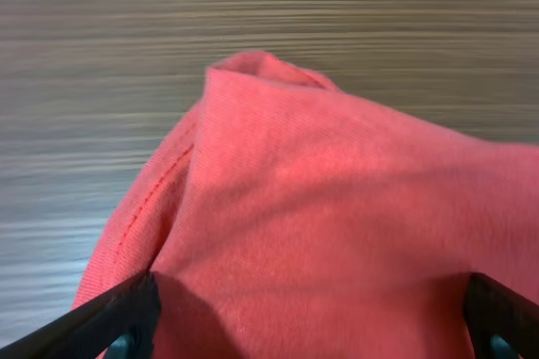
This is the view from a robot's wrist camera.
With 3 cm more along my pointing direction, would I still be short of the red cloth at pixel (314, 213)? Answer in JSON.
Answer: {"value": false}
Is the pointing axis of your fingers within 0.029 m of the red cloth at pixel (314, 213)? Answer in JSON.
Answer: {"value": true}
